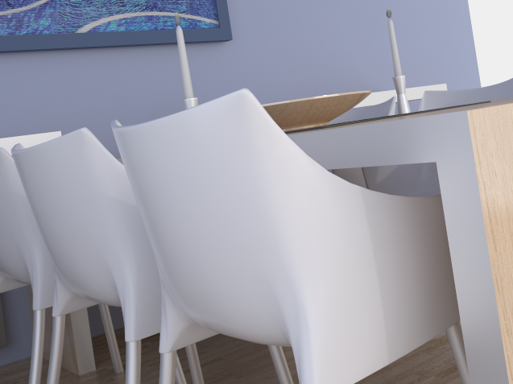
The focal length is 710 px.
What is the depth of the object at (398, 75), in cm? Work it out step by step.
Edge pixels: (390, 9), (400, 114)
Actual size ≈ 33.8 cm
Apparent size = √((400 − 390)² + (114 − 9)²) = 105 px
Depth = focal length × actual size ÷ apparent size = 710 × 33.8 ÷ 105 = 228.6 cm
